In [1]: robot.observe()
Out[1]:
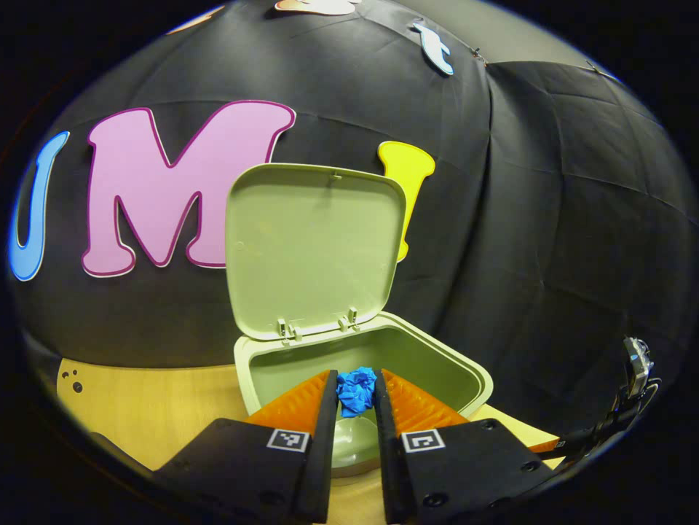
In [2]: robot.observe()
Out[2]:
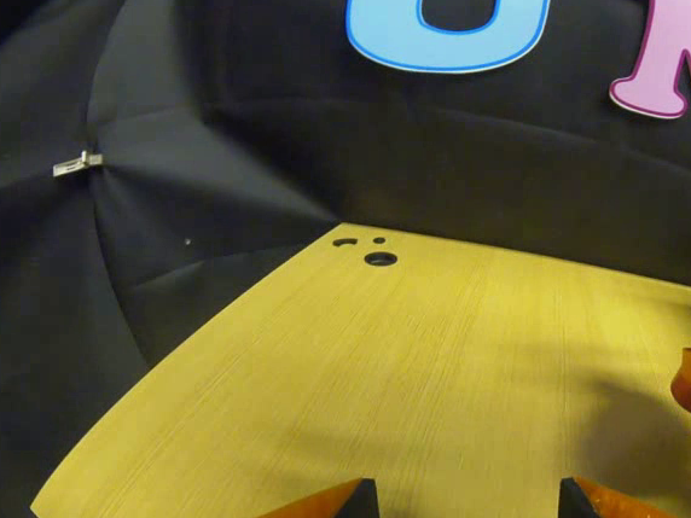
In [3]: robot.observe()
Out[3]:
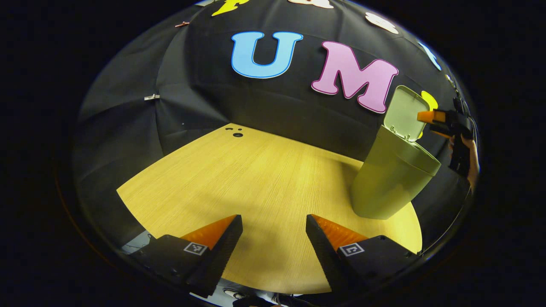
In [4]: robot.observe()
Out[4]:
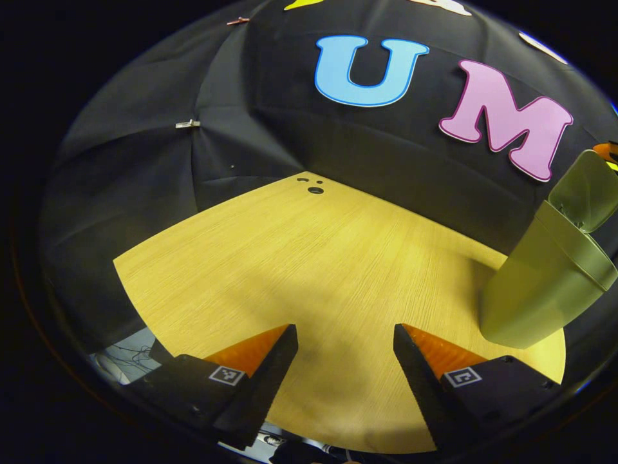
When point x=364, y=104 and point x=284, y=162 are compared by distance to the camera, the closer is point x=364, y=104.
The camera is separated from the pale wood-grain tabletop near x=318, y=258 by 41.9 centimetres.
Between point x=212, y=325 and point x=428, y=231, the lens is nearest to point x=212, y=325.
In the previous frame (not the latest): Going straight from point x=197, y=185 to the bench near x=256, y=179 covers 18.9 centimetres.
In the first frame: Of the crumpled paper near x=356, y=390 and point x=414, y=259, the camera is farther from point x=414, y=259.
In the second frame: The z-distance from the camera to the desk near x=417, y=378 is 36.8 centimetres.
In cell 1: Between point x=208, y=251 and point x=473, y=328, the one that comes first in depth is point x=208, y=251.
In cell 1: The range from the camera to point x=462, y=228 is 59.6 centimetres.
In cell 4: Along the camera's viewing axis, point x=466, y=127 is 34.5 centimetres out.
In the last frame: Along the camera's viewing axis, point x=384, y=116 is 46.0 centimetres out.
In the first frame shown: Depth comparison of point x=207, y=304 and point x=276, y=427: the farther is point x=207, y=304.
